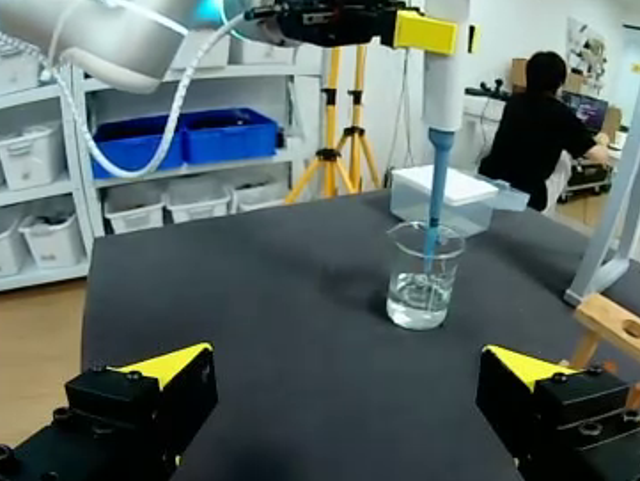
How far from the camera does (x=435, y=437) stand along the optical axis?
0.734 feet

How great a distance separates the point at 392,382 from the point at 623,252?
15.11 inches

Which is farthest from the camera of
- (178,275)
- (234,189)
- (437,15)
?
(234,189)

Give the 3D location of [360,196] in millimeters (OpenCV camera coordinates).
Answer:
(69, -75, 628)

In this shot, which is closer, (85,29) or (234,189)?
(85,29)

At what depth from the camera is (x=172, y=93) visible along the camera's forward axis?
1873mm

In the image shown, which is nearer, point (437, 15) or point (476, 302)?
point (437, 15)

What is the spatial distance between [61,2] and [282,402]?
1.358ft

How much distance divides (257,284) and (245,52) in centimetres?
140.8

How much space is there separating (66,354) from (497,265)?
1.531 metres

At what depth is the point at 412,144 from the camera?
8.914 feet

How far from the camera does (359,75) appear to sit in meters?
1.841

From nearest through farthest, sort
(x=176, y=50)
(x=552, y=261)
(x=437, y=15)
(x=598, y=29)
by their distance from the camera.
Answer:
1. (x=437, y=15)
2. (x=176, y=50)
3. (x=552, y=261)
4. (x=598, y=29)

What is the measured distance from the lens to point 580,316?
20.9cm

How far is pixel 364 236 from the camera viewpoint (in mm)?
494

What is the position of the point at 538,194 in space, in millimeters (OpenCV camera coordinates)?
(969, -197, 1459)

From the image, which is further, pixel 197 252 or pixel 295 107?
pixel 295 107

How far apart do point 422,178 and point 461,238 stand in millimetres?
216

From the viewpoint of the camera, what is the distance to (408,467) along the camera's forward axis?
20.4 cm

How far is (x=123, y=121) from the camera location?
1750mm

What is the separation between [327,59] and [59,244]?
5.002 feet

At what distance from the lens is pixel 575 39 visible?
10.246 feet

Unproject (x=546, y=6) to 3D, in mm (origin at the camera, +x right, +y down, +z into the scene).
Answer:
(2279, -2374, 2735)
